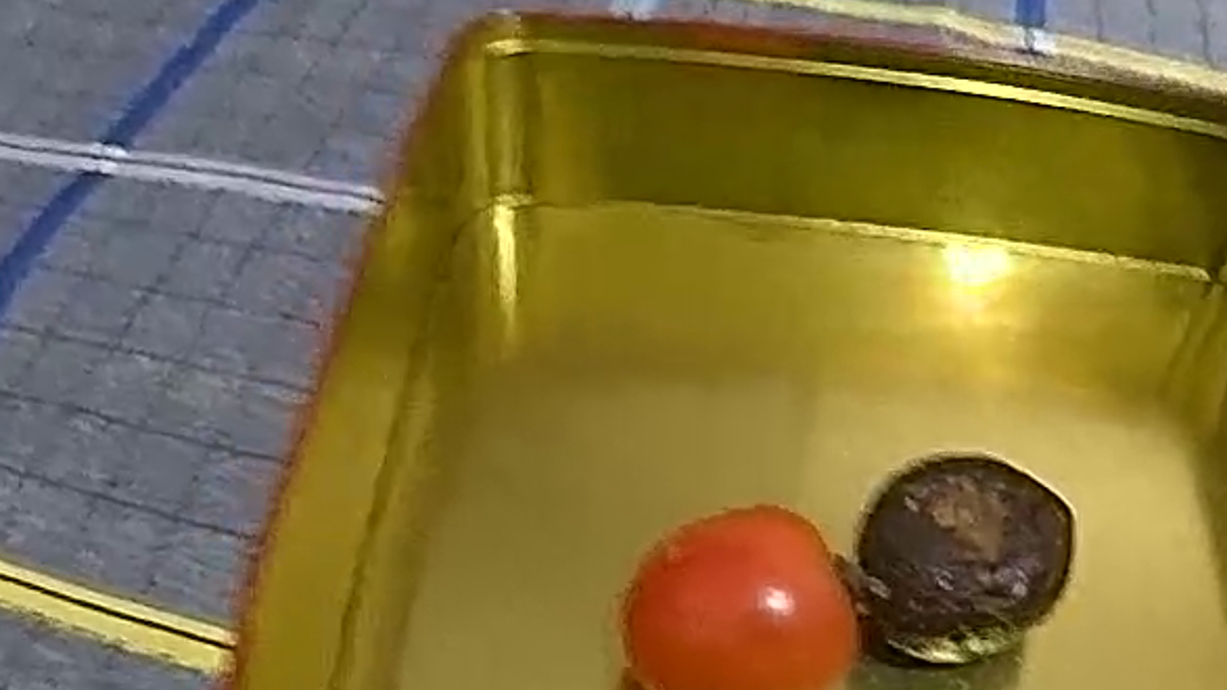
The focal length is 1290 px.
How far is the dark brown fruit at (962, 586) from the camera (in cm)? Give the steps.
True span ≈ 3.3 cm
Edges: (962, 454), (962, 663)
Span in pixels = 663 − 454 = 209 px
Depth = focal length × true span / span in pixels = 1290 × 3.3 / 209 = 20.4 cm
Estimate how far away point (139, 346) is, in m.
0.234
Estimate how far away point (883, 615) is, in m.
0.196
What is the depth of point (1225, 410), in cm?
24.7
